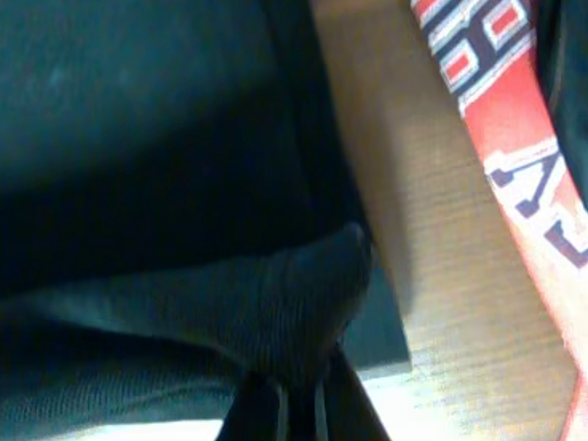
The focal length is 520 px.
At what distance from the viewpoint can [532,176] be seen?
6.16 inches

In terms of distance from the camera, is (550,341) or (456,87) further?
(550,341)

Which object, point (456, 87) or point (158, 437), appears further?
point (158, 437)

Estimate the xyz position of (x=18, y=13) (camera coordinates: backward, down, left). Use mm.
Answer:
(-157, -64, 85)

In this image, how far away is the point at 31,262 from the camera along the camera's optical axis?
0.590 feet

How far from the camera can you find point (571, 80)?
0.447 ft

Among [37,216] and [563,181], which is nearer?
[563,181]

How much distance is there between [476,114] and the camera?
15.4 cm

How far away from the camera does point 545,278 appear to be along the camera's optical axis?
16.9cm

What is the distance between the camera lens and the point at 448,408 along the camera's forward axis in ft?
0.620

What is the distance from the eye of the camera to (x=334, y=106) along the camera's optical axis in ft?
0.532

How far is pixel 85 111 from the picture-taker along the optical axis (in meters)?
0.166

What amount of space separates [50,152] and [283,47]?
0.084m

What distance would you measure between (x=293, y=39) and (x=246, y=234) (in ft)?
0.211

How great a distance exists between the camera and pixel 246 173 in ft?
0.557

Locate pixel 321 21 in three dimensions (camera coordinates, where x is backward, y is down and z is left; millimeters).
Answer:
(-155, -61, -9)

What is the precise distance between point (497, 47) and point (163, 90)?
10.2 cm

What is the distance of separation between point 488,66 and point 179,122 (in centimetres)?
9.6

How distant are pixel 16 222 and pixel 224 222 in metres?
0.071

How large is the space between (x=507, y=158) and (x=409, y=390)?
0.291ft

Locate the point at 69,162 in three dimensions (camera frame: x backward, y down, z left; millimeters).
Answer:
(-171, -19, 74)

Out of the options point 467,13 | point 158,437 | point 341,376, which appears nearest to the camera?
point 341,376

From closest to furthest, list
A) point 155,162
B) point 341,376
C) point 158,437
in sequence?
point 341,376 < point 155,162 < point 158,437
